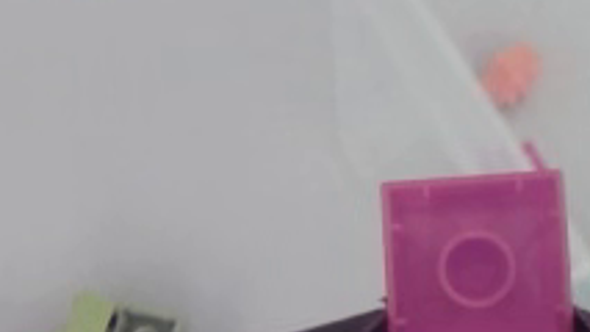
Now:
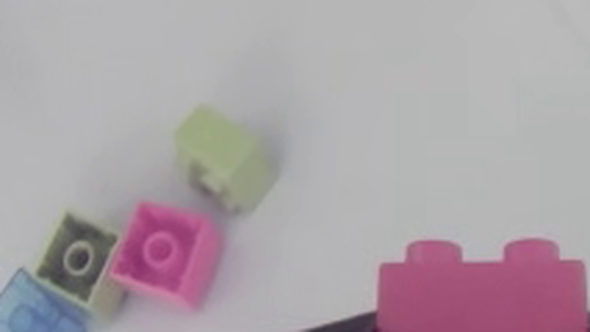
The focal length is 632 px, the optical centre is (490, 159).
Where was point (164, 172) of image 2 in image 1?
[43, 314]
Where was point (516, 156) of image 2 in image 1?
[311, 293]
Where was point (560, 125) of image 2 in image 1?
[345, 264]
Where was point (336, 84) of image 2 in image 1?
[168, 234]
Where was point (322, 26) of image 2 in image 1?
[154, 179]
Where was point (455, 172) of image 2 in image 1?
[264, 309]
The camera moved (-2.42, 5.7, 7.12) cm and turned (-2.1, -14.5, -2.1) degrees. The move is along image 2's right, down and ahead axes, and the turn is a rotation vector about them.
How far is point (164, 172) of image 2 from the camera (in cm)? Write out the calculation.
Same point in image 1: (43, 314)
Lens distortion: too large to triangulate
Estimated depth ~ 24.0 cm
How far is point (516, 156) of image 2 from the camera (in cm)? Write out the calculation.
Same point in image 1: (311, 293)
Lens distortion: too large to triangulate
Estimated depth ~ 25.7 cm
